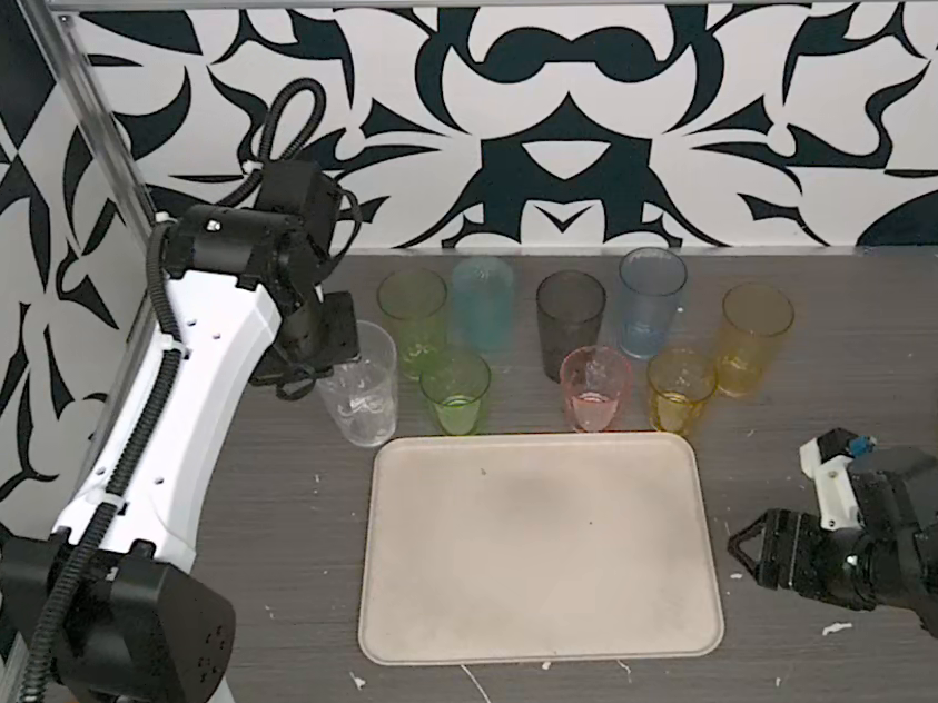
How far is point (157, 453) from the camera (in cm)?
47.3
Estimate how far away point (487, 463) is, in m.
1.012
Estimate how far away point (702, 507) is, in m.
0.965
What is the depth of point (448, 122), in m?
1.128
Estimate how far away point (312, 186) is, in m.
0.645
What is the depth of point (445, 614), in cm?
89.6
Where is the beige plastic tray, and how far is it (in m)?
(536, 546), 0.941 m
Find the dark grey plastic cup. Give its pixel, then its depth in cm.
(570, 304), 101.5 cm
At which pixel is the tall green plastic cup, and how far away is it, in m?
(414, 302), 1.001 m
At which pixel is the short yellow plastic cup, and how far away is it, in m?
(680, 380), 1.046 m
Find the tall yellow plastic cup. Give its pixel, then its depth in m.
(754, 317), 0.989 m
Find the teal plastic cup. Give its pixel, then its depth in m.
(482, 286), 1.105 m
